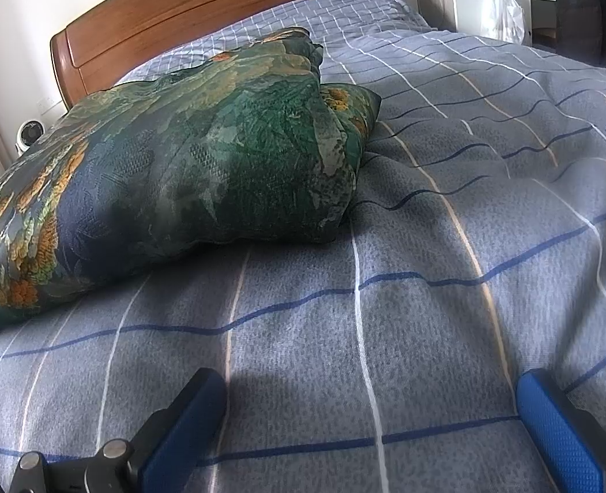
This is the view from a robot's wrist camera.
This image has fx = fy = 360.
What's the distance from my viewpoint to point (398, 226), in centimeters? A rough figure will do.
14 centimeters
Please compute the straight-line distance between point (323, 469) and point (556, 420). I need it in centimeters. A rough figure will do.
6 centimeters
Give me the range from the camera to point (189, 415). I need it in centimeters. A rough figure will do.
9 centimeters
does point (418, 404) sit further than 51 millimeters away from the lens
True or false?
true
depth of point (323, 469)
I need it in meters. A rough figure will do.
0.08 meters
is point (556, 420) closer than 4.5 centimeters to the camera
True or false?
false
